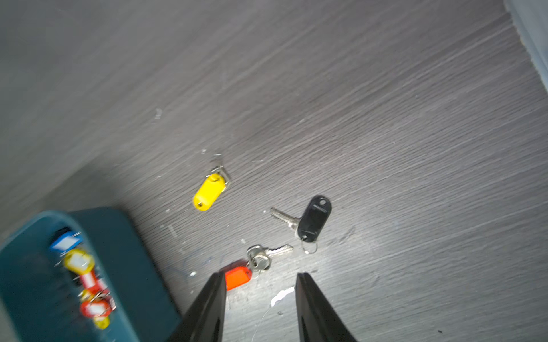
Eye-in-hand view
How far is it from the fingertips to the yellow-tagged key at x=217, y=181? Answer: Something like 14.2 cm.
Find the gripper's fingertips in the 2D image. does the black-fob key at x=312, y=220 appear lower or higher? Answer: The black-fob key at x=312, y=220 is higher in the 2D image.
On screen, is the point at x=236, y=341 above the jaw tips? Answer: No.
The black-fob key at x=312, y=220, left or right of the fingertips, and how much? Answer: Maybe 4.7 cm right.
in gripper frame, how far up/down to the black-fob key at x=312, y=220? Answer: Move the gripper 4.6 cm down.
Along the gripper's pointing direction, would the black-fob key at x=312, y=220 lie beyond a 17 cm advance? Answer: No
